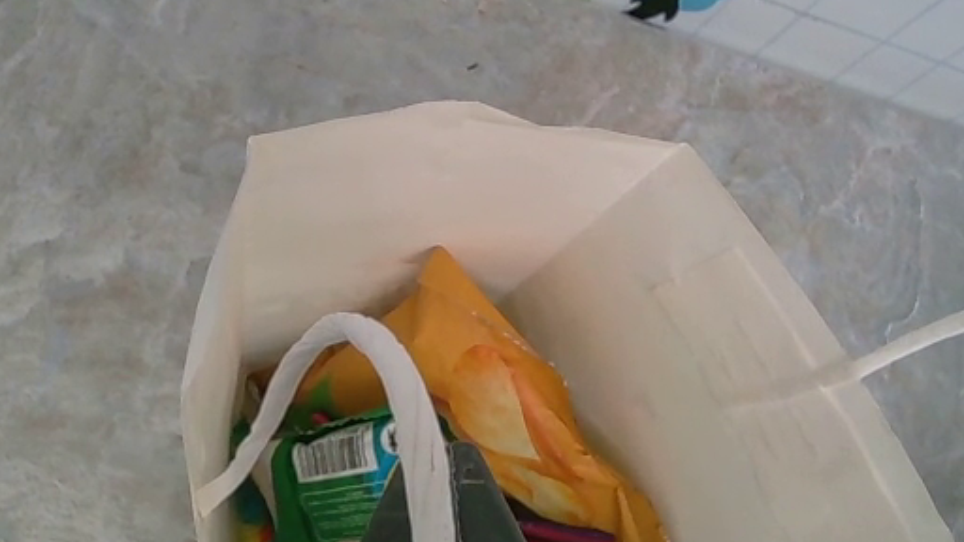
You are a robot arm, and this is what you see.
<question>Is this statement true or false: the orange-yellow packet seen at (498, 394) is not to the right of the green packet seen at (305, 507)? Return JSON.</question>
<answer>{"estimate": "false"}</answer>
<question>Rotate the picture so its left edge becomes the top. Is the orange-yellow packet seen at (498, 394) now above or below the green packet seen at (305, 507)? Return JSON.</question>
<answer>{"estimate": "below"}</answer>
